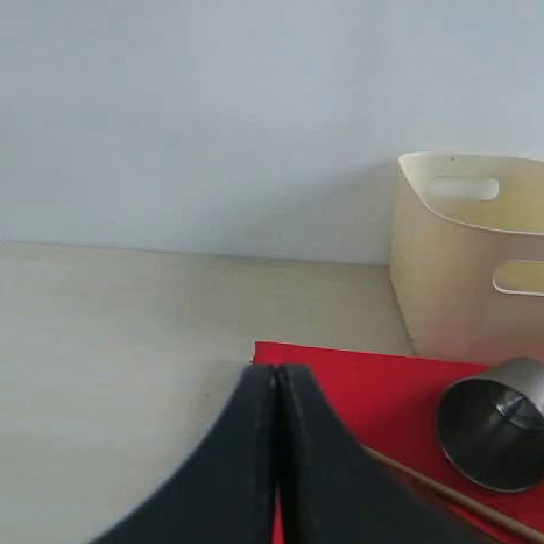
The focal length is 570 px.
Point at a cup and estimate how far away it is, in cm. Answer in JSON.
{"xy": [502, 422], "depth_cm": 41.1}
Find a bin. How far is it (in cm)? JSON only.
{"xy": [520, 261], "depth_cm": 42.9}
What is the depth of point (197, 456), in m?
0.08
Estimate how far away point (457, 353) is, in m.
0.49
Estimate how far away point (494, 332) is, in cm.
46.8
